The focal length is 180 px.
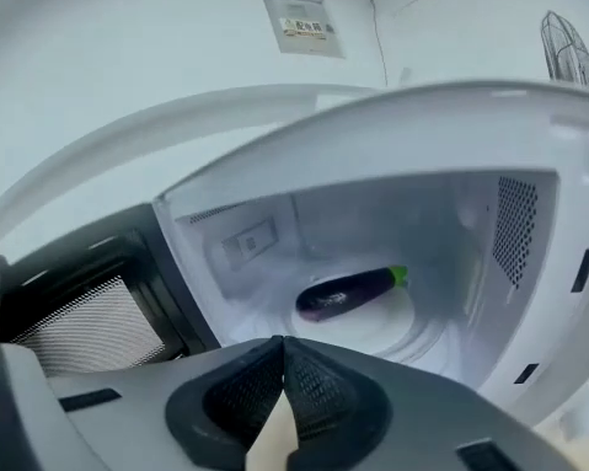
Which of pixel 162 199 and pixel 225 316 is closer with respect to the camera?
pixel 162 199

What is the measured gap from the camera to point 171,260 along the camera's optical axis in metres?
0.190

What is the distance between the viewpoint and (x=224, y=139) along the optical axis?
2.922 ft

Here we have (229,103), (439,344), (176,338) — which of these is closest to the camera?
(439,344)

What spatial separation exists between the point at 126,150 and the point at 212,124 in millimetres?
463

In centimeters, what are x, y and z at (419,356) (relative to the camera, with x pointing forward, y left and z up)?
(15.7, -13.8, -12.8)

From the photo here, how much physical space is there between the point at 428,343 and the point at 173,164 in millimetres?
1107

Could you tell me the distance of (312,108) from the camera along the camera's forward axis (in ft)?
3.392

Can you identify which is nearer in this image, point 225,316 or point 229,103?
point 225,316

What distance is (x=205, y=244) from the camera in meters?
0.225

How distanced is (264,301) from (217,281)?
8.9 cm

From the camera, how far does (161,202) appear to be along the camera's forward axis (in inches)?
6.94

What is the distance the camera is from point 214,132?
86.1cm

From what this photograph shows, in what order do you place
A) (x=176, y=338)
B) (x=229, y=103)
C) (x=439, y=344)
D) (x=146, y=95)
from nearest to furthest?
(x=439, y=344) → (x=176, y=338) → (x=146, y=95) → (x=229, y=103)

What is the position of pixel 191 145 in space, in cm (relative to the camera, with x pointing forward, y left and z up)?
(82.7, 52.2, 46.8)

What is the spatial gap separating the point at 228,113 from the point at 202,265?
3.203 ft

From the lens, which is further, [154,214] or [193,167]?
[193,167]

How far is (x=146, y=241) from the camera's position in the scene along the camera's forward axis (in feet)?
0.552

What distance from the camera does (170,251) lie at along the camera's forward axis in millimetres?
188

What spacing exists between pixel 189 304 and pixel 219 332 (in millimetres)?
64

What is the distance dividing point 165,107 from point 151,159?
10.27 inches

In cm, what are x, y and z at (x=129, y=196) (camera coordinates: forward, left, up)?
(73.9, 82.9, 21.3)

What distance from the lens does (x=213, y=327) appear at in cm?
22.8
